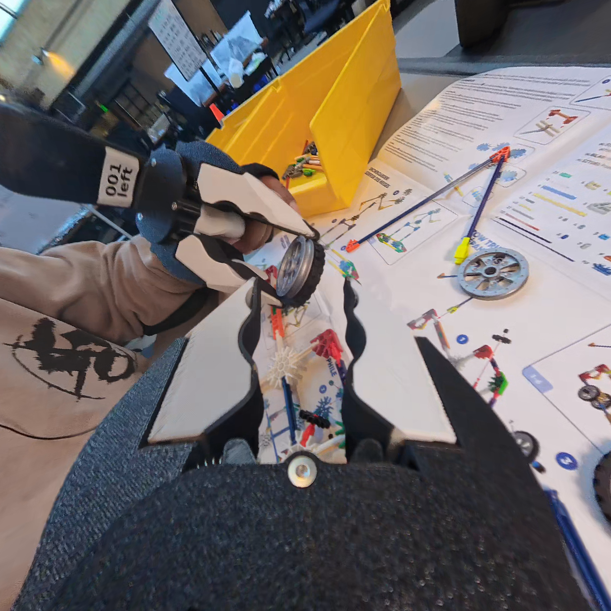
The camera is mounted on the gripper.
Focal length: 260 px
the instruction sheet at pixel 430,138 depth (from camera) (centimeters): 28.5
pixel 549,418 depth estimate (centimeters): 12.4
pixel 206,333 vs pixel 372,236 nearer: pixel 206,333
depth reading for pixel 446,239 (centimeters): 20.8
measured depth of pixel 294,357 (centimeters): 22.1
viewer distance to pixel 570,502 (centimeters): 10.8
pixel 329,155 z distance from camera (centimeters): 26.3
